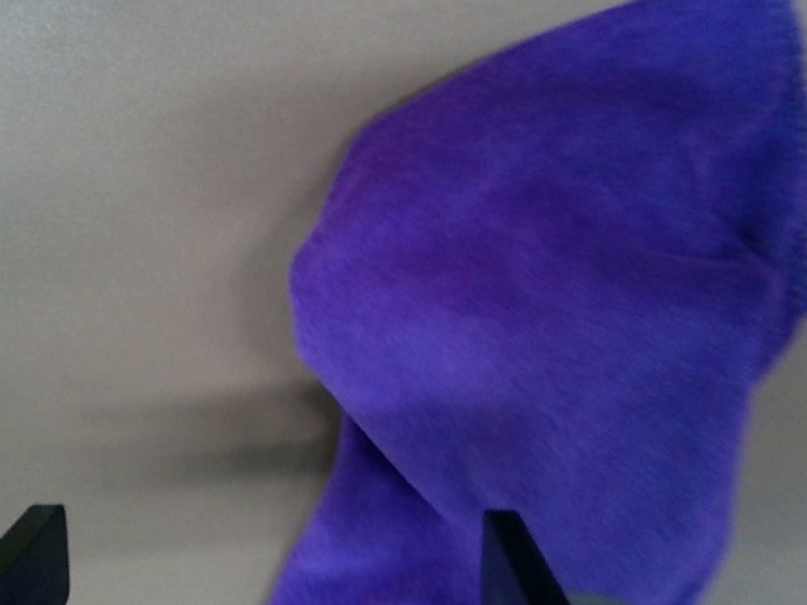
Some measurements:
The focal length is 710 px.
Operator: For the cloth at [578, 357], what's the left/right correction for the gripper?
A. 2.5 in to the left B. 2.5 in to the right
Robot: B
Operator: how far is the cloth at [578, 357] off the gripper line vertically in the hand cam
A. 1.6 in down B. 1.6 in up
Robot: B
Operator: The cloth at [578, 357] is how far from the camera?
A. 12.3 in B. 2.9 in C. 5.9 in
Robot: C
